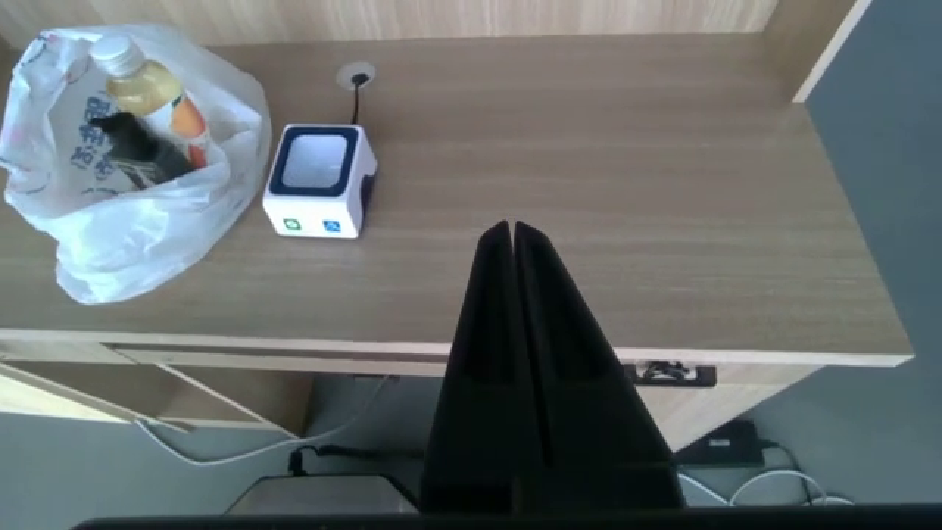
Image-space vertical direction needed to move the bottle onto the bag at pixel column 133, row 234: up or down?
down
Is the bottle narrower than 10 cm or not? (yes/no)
yes
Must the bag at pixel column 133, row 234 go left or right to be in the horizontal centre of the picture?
right
